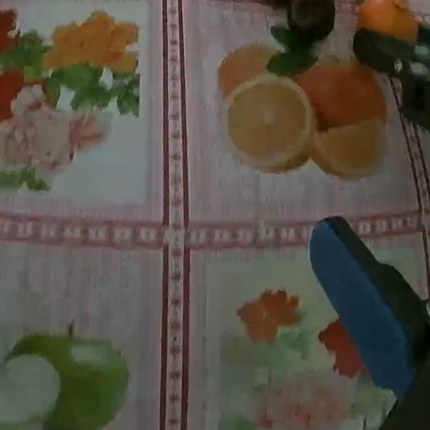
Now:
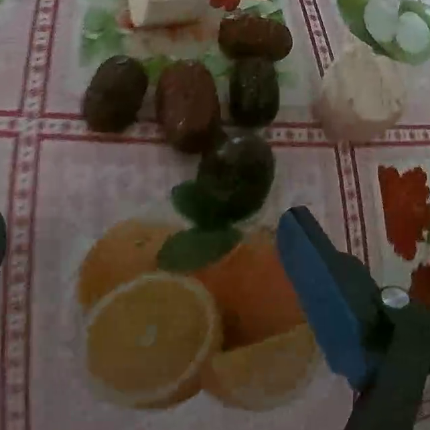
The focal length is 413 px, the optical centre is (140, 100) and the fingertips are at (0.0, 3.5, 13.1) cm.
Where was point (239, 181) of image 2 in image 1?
[317, 12]
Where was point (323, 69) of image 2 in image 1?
out of view
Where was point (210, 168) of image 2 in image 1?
[297, 5]
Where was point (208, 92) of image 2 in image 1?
out of view
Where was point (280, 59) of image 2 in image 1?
out of view
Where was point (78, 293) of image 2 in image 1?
[218, 87]
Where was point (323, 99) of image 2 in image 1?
out of view
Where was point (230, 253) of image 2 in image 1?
[312, 67]
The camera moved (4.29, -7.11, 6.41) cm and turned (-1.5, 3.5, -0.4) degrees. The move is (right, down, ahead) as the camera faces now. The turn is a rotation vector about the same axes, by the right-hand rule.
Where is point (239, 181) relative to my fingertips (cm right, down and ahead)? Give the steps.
Same point in image 1: (317, 12)
Lens distortion: too large to triangulate
Estimated depth ≈ 12.1 cm
Right of the camera ≈ 3.0 cm
Down from the camera ≈ 2.5 cm
From the fingertips = (right, down, depth) − fingertips = (3.0, 2.5, 12.1) − (0.0, 3.5, 13.1) = (3.0, -1.0, -1.0) cm
Between the fingers? maybe
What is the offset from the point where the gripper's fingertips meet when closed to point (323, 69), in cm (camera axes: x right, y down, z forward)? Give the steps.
Same point in image 1: out of view, so can't triangulate
Estimated depth ≈ 16.6 cm
Right of the camera ≈ 7.9 cm
Down from the camera ≈ -1.3 cm
From the fingertips = (right, down, depth) − fingertips = (7.9, -1.3, 16.6) − (0.0, 3.5, 13.1) = (7.9, -4.8, 3.5) cm
Between the fingers? no
